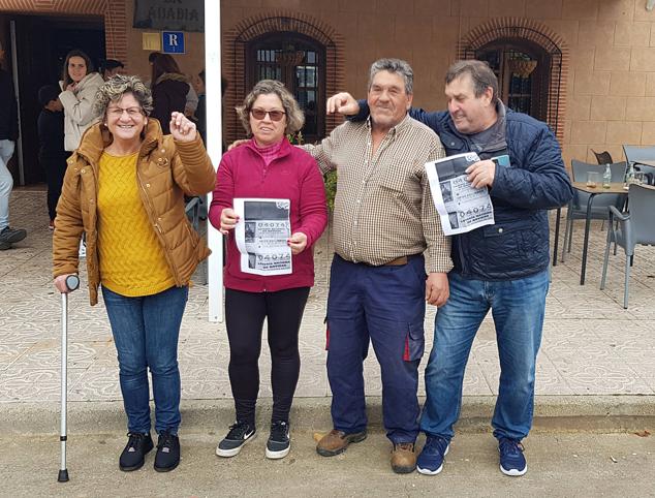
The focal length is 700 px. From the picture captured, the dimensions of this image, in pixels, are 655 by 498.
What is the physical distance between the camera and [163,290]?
339cm

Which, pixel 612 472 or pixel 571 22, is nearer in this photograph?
pixel 612 472

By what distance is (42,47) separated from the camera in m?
12.1

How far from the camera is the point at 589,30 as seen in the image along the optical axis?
38.5 feet

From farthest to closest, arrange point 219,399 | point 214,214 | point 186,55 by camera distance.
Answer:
point 186,55 > point 219,399 > point 214,214

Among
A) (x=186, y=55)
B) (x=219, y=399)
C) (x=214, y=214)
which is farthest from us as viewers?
(x=186, y=55)

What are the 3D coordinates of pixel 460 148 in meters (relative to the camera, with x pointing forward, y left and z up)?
(3.25, -0.62, 0.47)

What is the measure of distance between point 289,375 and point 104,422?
3.86ft

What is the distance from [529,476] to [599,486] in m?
0.33

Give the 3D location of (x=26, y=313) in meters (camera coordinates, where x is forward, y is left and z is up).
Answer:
(5.61, 2.42, -0.52)

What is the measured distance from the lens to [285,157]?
3.36 m

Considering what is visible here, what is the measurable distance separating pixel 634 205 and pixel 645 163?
3.20 m

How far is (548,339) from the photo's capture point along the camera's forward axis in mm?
5121

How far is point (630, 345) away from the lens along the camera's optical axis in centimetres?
499

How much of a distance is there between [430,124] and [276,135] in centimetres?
78

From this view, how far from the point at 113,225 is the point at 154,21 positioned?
28.5 feet

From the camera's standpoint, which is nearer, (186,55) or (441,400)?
(441,400)

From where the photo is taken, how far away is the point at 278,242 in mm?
3312

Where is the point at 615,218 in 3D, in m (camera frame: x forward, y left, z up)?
(6.41, -2.64, 0.28)

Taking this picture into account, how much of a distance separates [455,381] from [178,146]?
1764 millimetres

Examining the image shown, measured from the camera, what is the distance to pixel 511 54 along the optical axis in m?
12.0

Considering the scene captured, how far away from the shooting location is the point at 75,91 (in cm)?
689

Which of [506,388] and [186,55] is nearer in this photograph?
[506,388]
